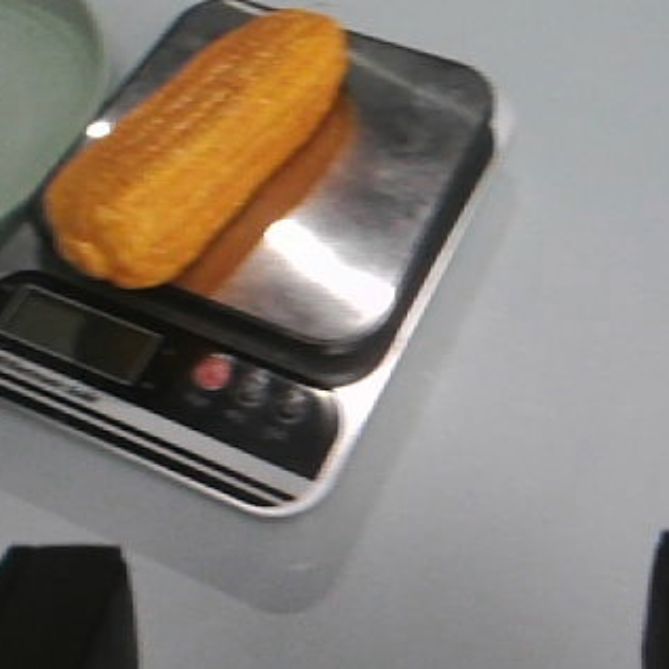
The corn at [136, 205]: how wide?
A: 2.8in B: 1.8in
B
If I'm looking through this camera, how far away is the corn at [136, 205]?
A: 6.1in B: 12.5in
B
